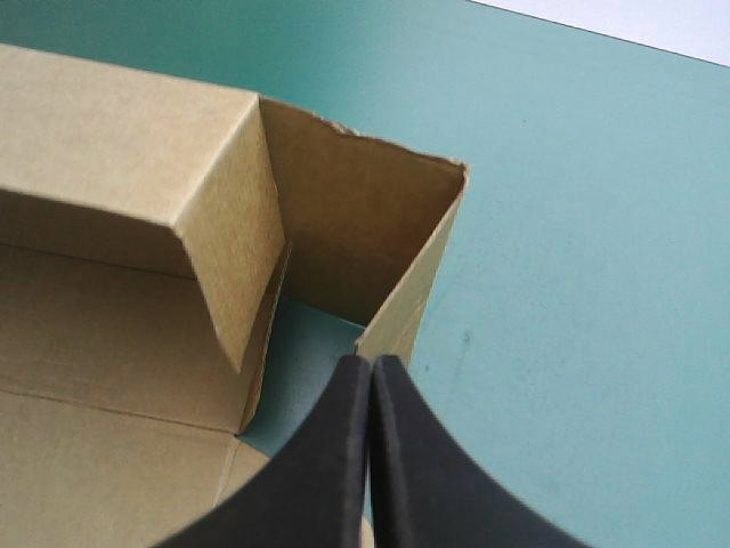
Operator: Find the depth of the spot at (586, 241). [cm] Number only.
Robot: 44.2
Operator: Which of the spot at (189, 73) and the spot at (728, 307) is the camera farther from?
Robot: spot at (189, 73)
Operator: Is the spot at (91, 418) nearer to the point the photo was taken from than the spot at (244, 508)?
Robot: no
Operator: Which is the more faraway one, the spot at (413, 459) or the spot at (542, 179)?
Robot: spot at (542, 179)
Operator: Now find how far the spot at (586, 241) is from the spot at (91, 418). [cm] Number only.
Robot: 37.1
